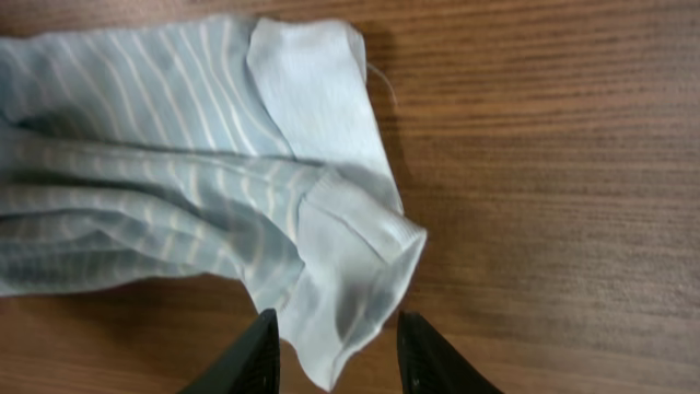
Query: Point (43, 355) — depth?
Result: About 8.0 in
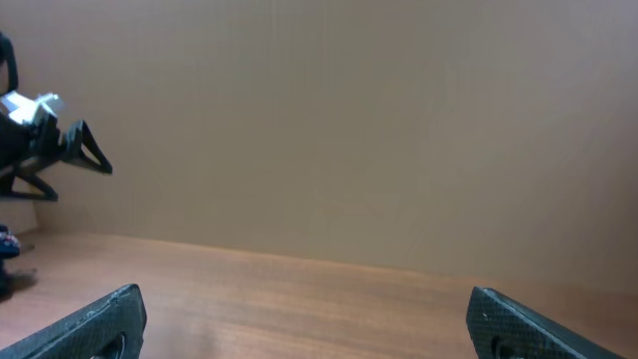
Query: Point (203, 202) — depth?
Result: About 29.5 in
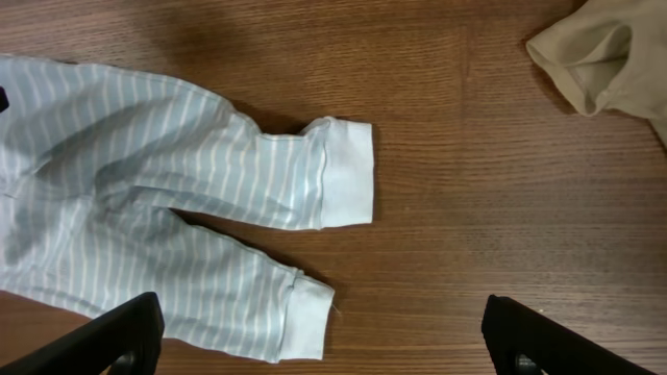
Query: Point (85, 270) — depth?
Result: About 10.6 in
